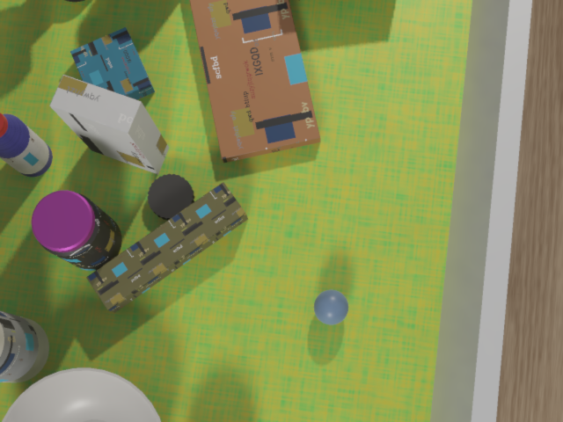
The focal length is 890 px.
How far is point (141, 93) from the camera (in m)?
1.085
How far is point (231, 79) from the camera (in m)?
1.076
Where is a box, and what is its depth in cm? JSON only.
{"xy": [110, 123], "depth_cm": 91.0}
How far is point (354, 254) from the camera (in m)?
1.046
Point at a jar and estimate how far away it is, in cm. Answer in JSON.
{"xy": [76, 229], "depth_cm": 92.8}
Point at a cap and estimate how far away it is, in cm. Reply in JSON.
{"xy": [170, 195], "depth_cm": 105.5}
